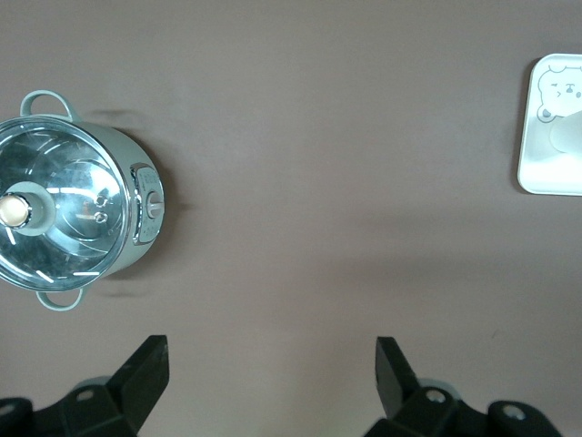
Operator: How far apart are the spot at (300, 114) and the spot at (133, 158) in real space, point to point?
Robot: 27.1 cm
Operator: Checking: how far is the spot at (300, 114) from my camera right now?
Robot: 58.5 cm
Operator: What distance is there between the spot at (192, 393) and the spot at (252, 83)?
Robot: 57.1 cm
Operator: Does the spot at (192, 393) appear deeper in the image than the spot at (133, 158)? Reply YES or NO.
Robot: YES
Operator: How much distance separates the camera from the spot at (252, 83)?
Robot: 58.0 cm
Operator: If I'm looking through this camera, how far away is the spot at (167, 45)?
Robot: 57.5 cm
Operator: What's the straight distance from the spot at (418, 95) over to the spot at (340, 220)?
Robot: 24.3 cm
Operator: Depth to the spot at (340, 220), please.
Robot: 60.7 cm
